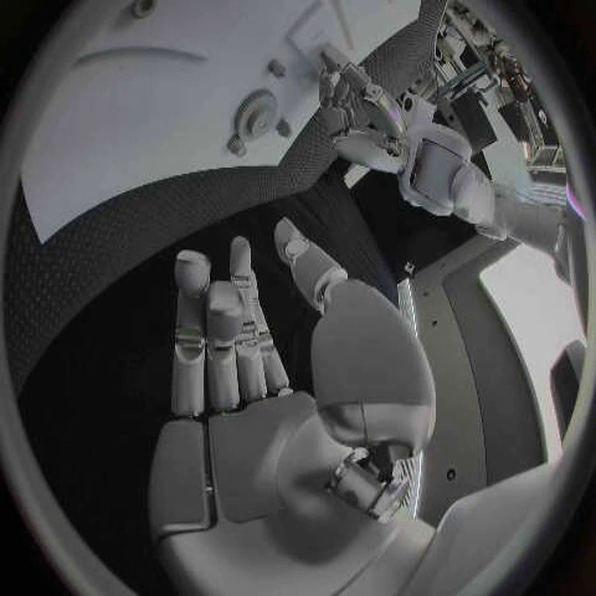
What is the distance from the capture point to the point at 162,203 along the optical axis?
0.16 m

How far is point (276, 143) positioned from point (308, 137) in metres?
0.12

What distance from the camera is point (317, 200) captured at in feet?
5.88

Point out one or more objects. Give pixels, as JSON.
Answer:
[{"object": "board", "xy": [124, 138]}]

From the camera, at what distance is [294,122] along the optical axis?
230 millimetres

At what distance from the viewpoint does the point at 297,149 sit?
0.33m

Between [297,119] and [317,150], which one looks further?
[317,150]

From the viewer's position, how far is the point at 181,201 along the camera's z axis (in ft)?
0.62

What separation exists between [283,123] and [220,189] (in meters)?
0.14

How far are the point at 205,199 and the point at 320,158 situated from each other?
42.7cm

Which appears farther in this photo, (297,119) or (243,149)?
(297,119)

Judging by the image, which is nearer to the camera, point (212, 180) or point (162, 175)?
point (162, 175)

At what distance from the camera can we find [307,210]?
66.69 inches

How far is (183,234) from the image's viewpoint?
0.805 ft

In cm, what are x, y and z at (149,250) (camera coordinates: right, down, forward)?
(-22.0, -5.8, 19.6)

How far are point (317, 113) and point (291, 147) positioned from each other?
0.08 m

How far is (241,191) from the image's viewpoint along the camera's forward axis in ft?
1.02

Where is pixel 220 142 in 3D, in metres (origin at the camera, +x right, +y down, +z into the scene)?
(-0.089, -0.153, 0.160)
